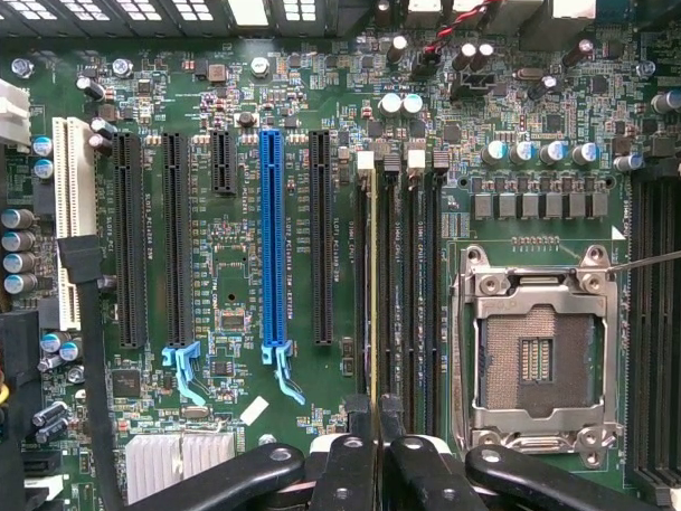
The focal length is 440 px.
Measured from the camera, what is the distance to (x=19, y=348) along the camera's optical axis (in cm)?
17.9

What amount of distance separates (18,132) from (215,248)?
0.09 m

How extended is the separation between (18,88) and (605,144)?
10.21 inches

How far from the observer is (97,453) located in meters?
0.19

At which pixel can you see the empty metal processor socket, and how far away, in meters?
(536, 358), 0.197 meters

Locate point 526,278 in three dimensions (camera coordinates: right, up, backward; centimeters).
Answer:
(8.3, -1.0, -19.5)

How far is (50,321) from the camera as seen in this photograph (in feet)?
0.62

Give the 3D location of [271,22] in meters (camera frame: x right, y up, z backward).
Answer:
(-0.029, 0.096, -0.182)

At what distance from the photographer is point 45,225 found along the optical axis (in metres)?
0.19

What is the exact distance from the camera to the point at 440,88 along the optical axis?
195 millimetres

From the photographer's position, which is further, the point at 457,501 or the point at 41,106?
the point at 41,106

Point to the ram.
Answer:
(372,280)

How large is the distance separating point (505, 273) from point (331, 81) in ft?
0.38

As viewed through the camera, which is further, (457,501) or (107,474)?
(107,474)

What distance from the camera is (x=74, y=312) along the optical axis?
179 millimetres

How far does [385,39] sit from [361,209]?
0.248 feet

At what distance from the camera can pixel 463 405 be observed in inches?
7.74

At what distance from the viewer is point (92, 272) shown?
17.5 centimetres
